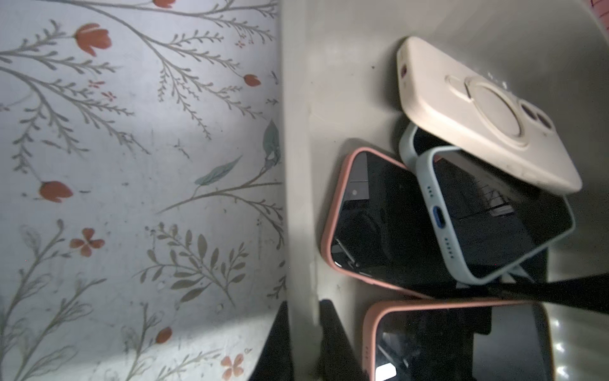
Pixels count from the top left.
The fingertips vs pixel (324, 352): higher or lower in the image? Higher.
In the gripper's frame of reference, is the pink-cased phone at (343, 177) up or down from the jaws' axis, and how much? 3.9 centimeters up.
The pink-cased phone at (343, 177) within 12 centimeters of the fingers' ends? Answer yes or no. Yes.
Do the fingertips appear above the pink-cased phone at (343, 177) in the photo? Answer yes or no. No.
